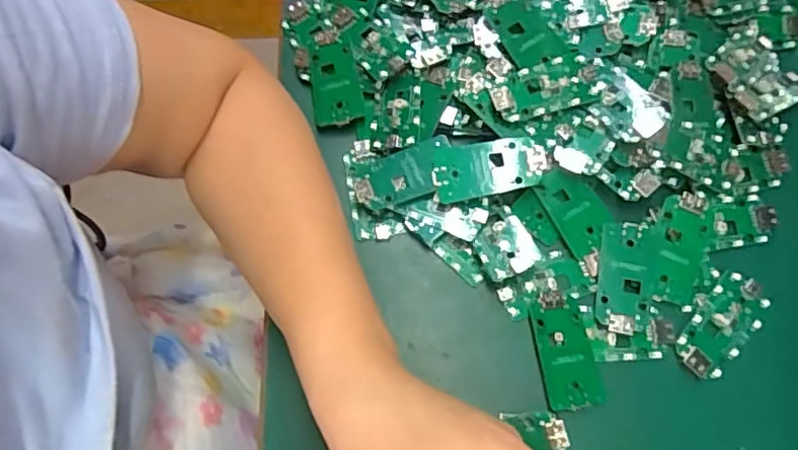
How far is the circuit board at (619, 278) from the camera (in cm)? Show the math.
Opposite edges: (628, 223), (622, 334)
True size ≈ 6.3 cm
Size in pixels = sqrt((628 - 622)^2 + (334 - 223)^2) = 111 px
Focal length ≈ 610 px
Depth = focal length * true size / size in pixels = 610 * 6.3 / 111 = 34.6 cm
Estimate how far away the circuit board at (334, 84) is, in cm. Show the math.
Opposite edges: (331, 44), (341, 125)
True size ≈ 5.2 cm
Size in pixels = sqrt((341 - 331)^2 + (125 - 44)^2) = 82 px
Depth = focal length * true size / size in pixels = 610 * 5.2 / 82 = 38.7 cm
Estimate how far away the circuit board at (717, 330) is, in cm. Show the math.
Opposite edges: (745, 275), (699, 378)
True size ≈ 6.2 cm
Size in pixels = sqrt((745 - 699)^2 + (378 - 275)^2) = 113 px
Depth = focal length * true size / size in pixels = 610 * 6.2 / 113 = 33.5 cm
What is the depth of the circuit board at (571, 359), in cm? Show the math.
Opposite edges: (555, 307), (577, 410)
True size ≈ 5.7 cm
Size in pixels = sqrt((577 - 555)^2 + (410 - 307)^2) = 105 px
Depth = focal length * true size / size in pixels = 610 * 5.7 / 105 = 33.1 cm
